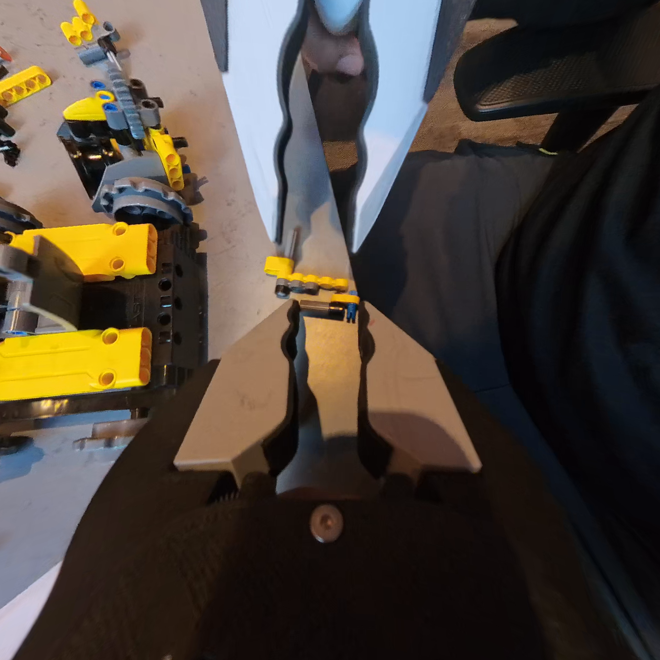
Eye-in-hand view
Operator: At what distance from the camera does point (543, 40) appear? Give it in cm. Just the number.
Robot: 24.3
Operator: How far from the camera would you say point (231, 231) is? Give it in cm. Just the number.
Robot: 16.5
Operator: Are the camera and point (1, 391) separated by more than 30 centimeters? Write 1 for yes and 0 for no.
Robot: 0
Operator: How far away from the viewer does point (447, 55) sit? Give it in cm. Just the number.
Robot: 9.9
